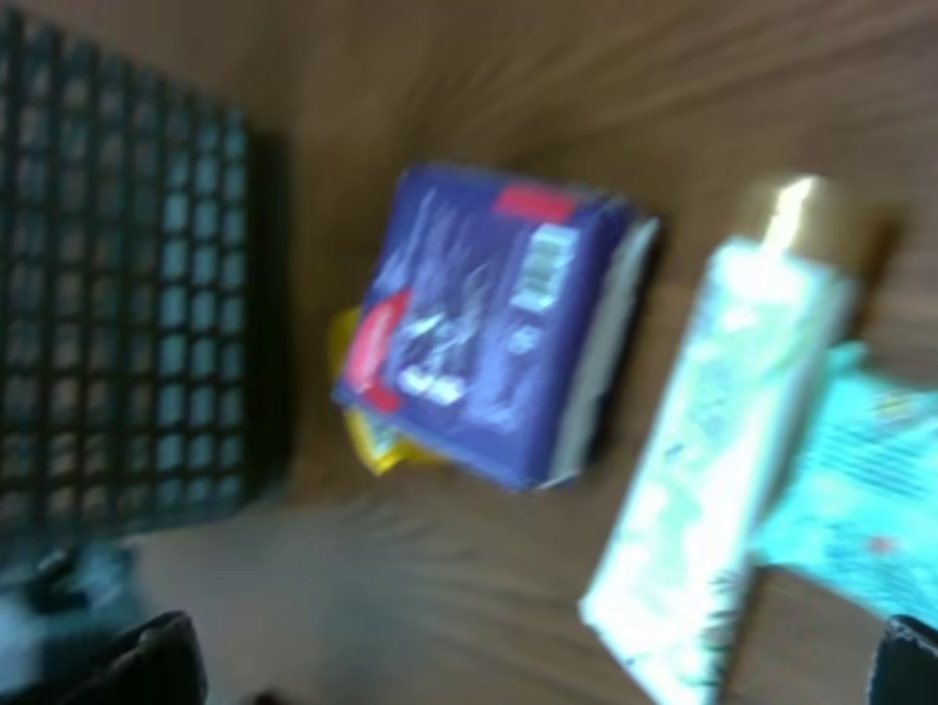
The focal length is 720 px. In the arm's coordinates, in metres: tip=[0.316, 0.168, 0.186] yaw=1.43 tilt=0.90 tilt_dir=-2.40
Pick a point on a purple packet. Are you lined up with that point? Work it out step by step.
Purple packet: at (503, 294)
Going straight down, the gripper lands at: (927, 546)
Error right in the picture ≈ -0.149 m
Error up in the picture ≈ 0.096 m
Picture right, in the arm's axes = (cos(yaw), sin(yaw)) = (cos(1.43), sin(1.43)) = (0.140, 0.990)
Picture up, in the arm's axes = (-sin(yaw), cos(yaw)) = (-0.990, 0.140)
Move = error right * picture right + error up * picture up = -0.149 * (0.140, 0.990) + 0.096 * (-0.990, 0.140) = (-0.116, -0.134) m
Goal = tip + move = (0.316, 0.168) + (-0.116, -0.134) = (0.200, 0.034) m
Distance to move = sqrt((-0.116)^2 + (-0.134)^2) = 0.177 m
Lined up (within 0.02 m)? 0.177 >= 0.02, so no
